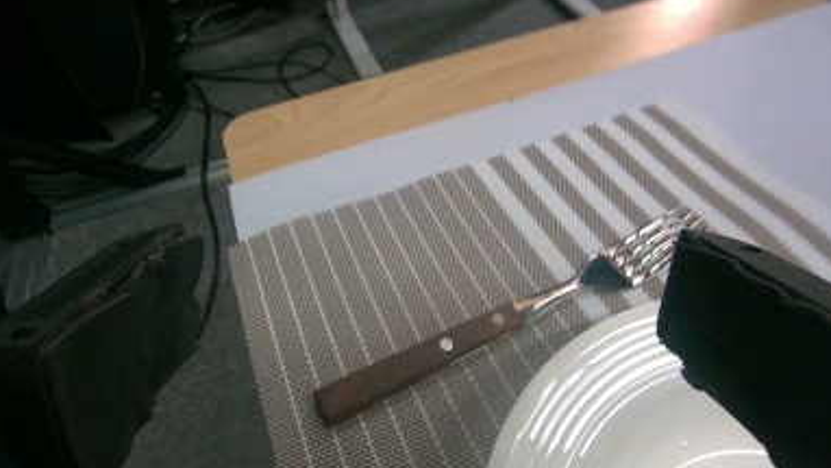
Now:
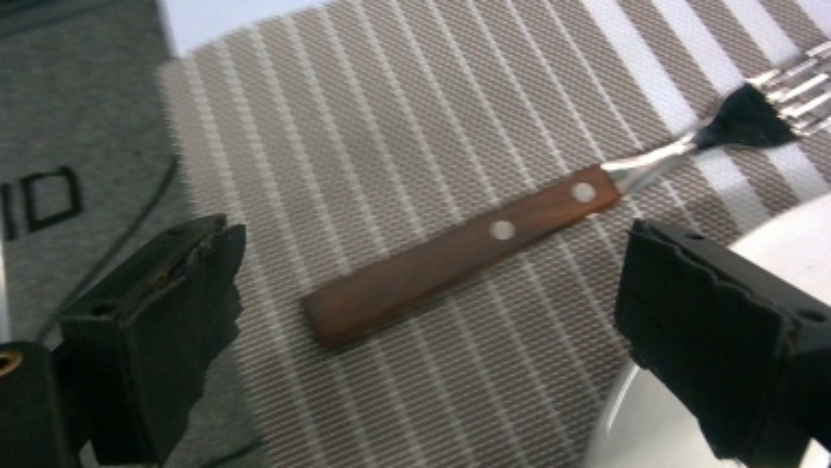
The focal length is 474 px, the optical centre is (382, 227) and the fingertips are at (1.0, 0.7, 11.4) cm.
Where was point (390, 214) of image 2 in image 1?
[375, 338]
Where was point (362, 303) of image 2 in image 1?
[354, 393]
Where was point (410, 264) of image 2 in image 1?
[386, 367]
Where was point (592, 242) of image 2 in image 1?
[509, 354]
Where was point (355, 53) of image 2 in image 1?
[353, 237]
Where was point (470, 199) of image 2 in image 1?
[427, 328]
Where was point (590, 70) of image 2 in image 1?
[505, 244]
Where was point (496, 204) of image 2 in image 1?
[444, 329]
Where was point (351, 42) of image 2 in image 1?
[351, 230]
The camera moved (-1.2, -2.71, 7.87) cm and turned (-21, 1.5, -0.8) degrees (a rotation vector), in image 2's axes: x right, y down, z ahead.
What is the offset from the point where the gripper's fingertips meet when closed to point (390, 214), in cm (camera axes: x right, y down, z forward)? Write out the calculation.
Same point in image 1: (375, 338)
Lens distortion: small
Corrected for the turn = (375, 338) rotated by (21, -1.5, 0.8) degrees = (362, 162)
Disparity in y = 162 - 214 = -52 px
Pixels from centre = 162 - 227 = -65 px
Depth = (focal length * move down - pixels from centre * move ahead) / disparity = (474 * (-2.71) - (-65) * 7.87) / (-52) = (-1284.54 - (-511.55)) / (-52) = -772.99 / (-52) = 14.9 cm
Right of the camera = (x - centre x) * depth / focal length = (390 - 382) * 14.9 / 474 = 0.3 cm
Down from the camera = (y - centre y) * depth / focal length = (214 - 227) * 14.9 / 474 = -0.4 cm
Offset = (right, down, depth) - fingertips = (0.3, -0.4, 14.9) - (1.0, 0.7, 11.4) = (-0.7, -1.1, 3.5) cm
Between the fingers? no
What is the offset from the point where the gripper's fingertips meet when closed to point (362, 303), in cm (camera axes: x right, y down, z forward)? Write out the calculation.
Same point in image 1: (354, 393)
Lens distortion: small
Corrected for the turn = (354, 393) rotated by (21, -1.5, 0.8) degrees = (342, 213)
Disparity in y = 213 - 303 = -90 px
Pixels from centre = 213 - 227 = -14 px
Depth = (focal length * move down - pixels from centre * move ahead) / disparity = (474 * (-2.71) - (-14) * 7.87) / (-90) = (-1284.54 - (-110.18)) / (-90) = -1174.36 / (-90) = 13.0 cm
Right of the camera = (x - centre x) * depth / focal length = (362 - 382) * 13.0 / 474 = -0.5 cm
Down from the camera = (y - centre y) * depth / focal length = (303 - 227) * 13.0 / 474 = 2.1 cm
Offset = (right, down, depth) - fingertips = (-0.5, 2.1, 13.0) - (1.0, 0.7, 11.4) = (-1.5, 1.4, 1.6) cm
Between the fingers? maybe
